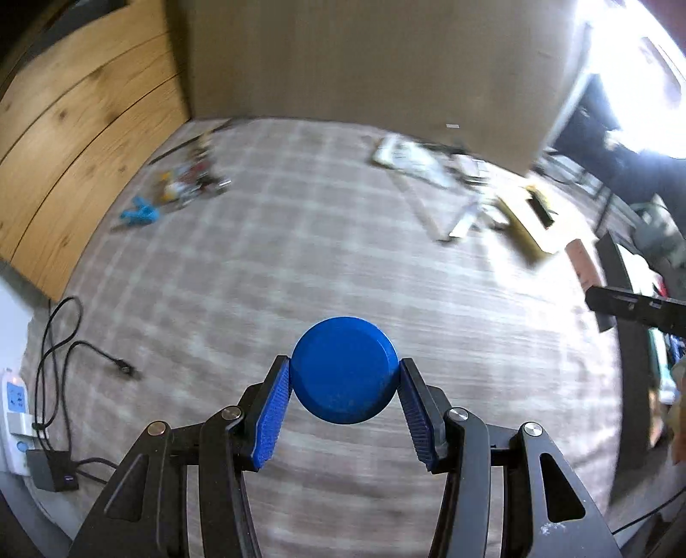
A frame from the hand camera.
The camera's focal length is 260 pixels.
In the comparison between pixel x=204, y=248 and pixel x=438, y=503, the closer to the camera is pixel x=438, y=503.
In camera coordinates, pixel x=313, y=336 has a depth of 10.9cm.
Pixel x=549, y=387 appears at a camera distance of 18.7cm.
